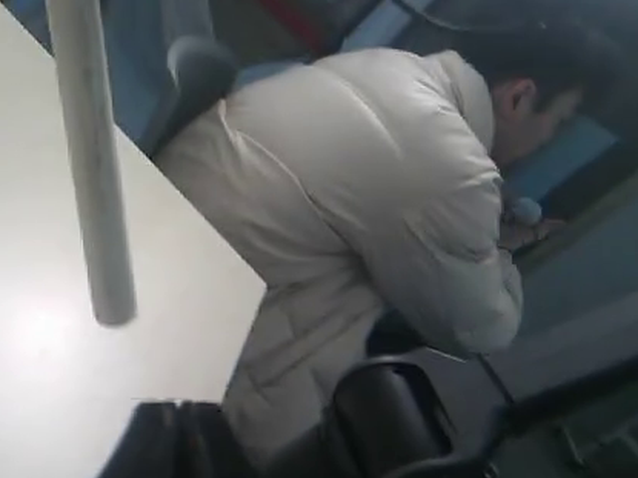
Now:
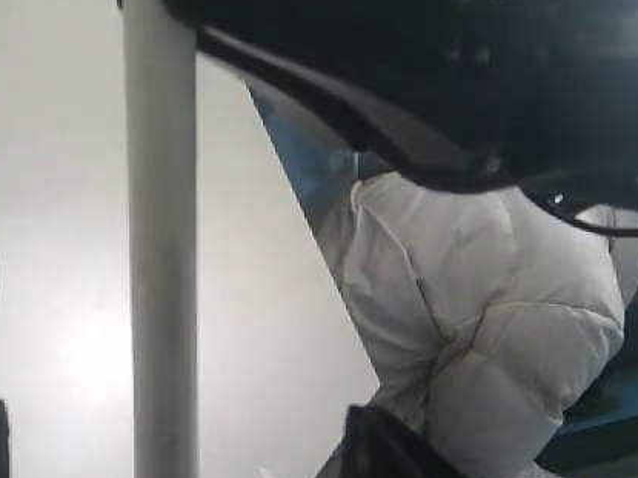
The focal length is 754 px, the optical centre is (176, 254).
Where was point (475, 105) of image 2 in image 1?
moved
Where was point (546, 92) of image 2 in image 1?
moved
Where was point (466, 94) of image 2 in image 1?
moved
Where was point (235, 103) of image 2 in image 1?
[32, 64]
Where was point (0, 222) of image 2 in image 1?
out of view
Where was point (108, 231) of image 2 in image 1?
out of view
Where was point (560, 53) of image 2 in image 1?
moved
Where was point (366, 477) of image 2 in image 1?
on the gripper
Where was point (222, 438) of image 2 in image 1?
[105, 407]
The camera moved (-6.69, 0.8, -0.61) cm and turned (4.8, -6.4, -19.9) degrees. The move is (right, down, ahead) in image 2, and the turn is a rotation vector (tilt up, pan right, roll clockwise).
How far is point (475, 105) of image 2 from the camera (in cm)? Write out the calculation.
Same point in image 1: it moved, so can't triangulate
Estimated depth ≈ 12.7 cm
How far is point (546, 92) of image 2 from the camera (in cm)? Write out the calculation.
Same point in image 1: it moved, so can't triangulate
Estimated depth ≈ 12.6 cm
